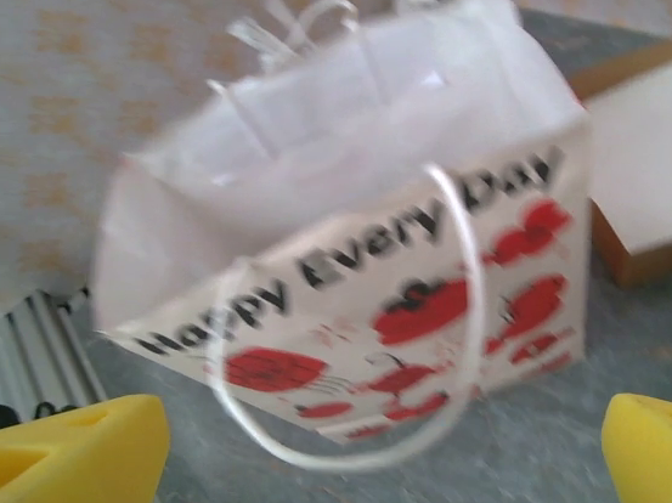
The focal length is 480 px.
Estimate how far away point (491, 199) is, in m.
0.193
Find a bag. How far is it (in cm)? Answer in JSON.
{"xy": [295, 175], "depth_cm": 30.8}
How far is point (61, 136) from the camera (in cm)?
56.8
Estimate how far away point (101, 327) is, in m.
0.190
